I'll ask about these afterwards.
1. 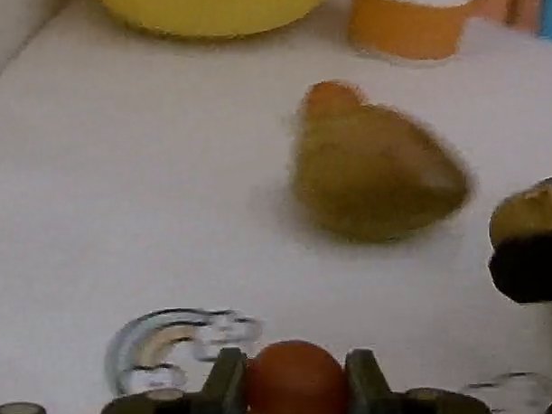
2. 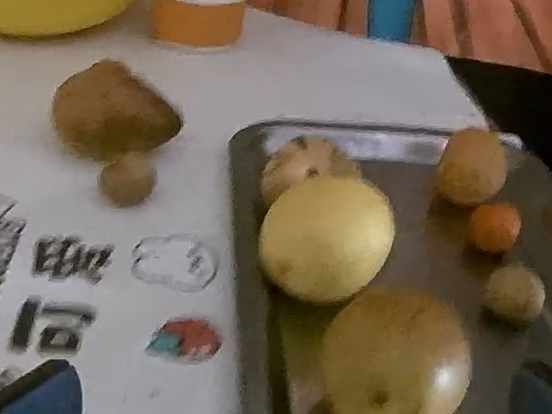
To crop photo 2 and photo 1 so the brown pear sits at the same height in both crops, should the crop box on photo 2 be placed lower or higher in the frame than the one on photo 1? Lower
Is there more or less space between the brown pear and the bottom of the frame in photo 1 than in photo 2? More
